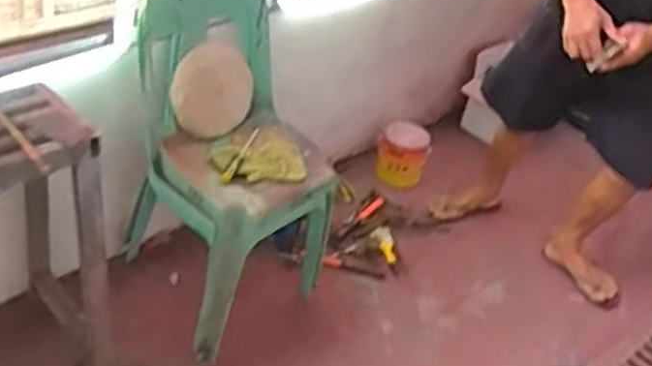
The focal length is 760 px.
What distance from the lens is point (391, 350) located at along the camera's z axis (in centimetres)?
206.9

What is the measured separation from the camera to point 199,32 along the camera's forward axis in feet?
6.038

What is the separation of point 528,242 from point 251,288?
94.0 centimetres

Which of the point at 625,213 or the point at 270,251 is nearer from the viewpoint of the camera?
the point at 270,251

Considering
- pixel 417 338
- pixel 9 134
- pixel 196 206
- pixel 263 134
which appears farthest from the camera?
pixel 417 338

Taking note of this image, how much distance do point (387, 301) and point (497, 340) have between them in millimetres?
318

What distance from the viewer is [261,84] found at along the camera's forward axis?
1.975 metres

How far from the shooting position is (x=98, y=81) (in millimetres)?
1715

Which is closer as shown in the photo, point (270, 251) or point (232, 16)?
point (232, 16)

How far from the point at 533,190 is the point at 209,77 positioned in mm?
1239

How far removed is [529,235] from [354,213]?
0.567 m

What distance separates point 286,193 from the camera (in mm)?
1767

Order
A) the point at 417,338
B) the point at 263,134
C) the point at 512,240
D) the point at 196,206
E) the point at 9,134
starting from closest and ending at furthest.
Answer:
1. the point at 9,134
2. the point at 196,206
3. the point at 263,134
4. the point at 417,338
5. the point at 512,240

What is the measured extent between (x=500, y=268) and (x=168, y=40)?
1.258 metres

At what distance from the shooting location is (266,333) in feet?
6.620

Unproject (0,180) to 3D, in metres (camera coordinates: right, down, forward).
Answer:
(-0.586, -0.004, 1.327)

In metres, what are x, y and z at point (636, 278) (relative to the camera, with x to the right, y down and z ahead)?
(0.943, 0.290, 2.442)

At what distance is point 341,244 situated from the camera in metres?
2.364

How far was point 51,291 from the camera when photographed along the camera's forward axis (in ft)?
6.407

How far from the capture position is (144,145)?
1930 mm

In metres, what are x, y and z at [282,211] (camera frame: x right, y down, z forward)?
(-0.104, 0.067, 1.794)

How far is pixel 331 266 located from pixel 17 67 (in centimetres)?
109.4

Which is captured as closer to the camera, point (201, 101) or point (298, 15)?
point (201, 101)
